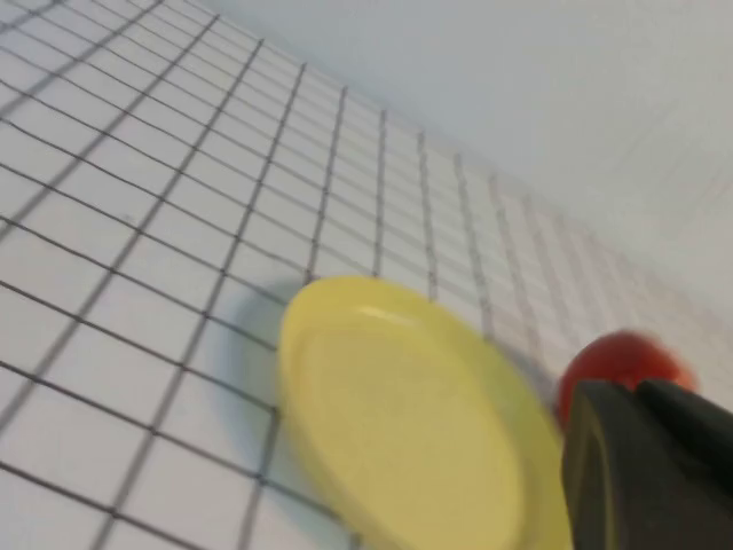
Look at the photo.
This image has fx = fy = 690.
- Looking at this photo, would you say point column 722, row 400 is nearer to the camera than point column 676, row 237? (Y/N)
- Y
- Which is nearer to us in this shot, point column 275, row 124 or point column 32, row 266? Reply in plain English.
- Out of point column 275, row 124 and point column 32, row 266, closest to the camera is point column 32, row 266.
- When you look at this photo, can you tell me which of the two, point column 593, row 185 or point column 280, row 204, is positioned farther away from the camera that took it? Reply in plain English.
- Measured from the camera, the farther of point column 593, row 185 and point column 280, row 204 is point column 593, row 185.
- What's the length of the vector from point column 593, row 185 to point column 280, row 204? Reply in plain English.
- Point column 593, row 185 and point column 280, row 204 sit about 42.4 centimetres from each other.
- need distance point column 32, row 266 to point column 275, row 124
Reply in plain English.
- distance from point column 32, row 266 to point column 275, row 124 is roughly 29.4 centimetres
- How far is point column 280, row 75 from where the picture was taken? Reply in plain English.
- The range from the camera to point column 280, row 75 is 65.3 centimetres.
